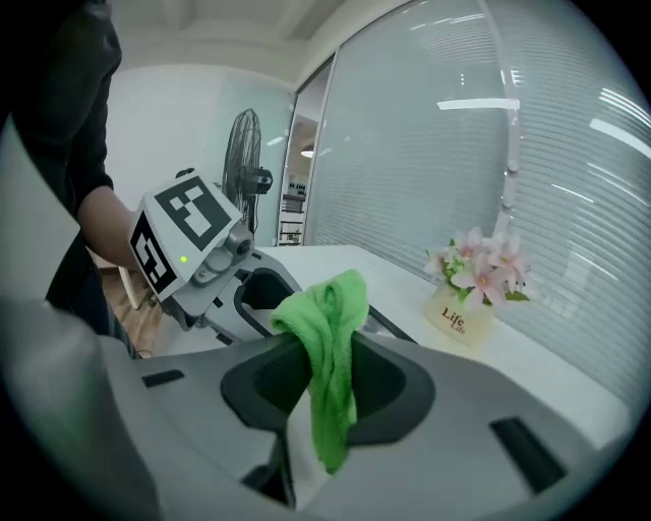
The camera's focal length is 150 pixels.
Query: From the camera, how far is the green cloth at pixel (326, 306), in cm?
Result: About 10.5 cm.
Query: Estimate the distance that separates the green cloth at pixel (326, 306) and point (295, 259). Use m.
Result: About 0.323 m.
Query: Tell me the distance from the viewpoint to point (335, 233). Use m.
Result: About 0.874 m.
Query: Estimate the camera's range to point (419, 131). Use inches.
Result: About 16.2 in.
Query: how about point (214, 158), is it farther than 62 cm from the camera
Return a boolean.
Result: True
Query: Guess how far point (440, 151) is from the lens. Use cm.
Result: About 37.3 cm.
